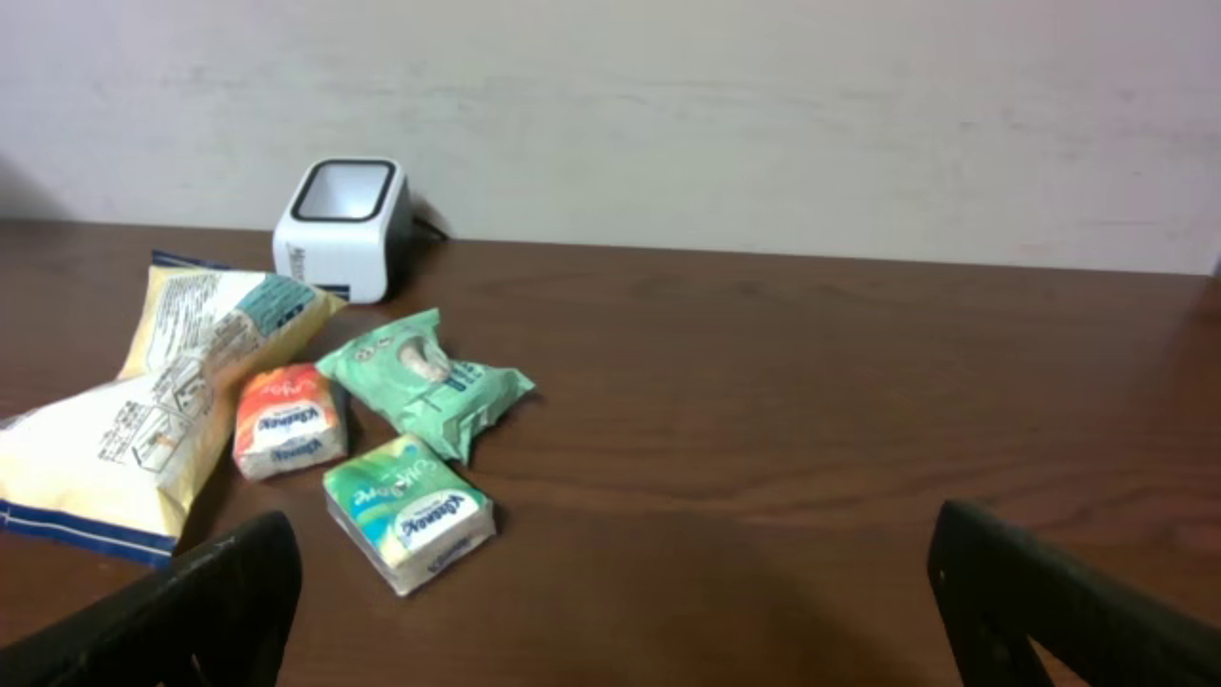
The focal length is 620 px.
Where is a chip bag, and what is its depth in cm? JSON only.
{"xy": [107, 455], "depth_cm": 28.3}
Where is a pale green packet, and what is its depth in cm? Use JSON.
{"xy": [443, 397], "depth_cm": 33.8}
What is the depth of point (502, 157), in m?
0.58
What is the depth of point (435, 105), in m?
0.56
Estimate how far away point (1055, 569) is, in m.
0.07
